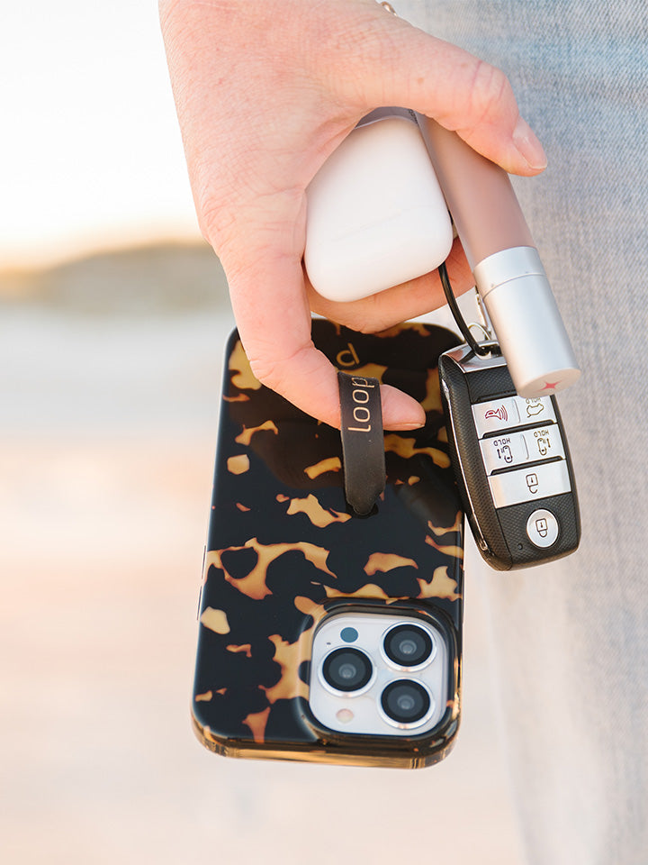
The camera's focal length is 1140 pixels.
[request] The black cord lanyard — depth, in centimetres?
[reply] About 35.0 cm
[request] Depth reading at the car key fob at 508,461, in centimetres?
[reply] About 35.2 cm
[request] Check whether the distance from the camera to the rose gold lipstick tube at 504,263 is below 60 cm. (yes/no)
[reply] Yes
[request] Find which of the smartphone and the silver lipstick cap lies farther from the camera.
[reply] The smartphone
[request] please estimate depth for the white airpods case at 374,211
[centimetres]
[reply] About 32.5 cm
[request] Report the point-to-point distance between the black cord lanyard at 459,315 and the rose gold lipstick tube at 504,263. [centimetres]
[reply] About 3.7 cm
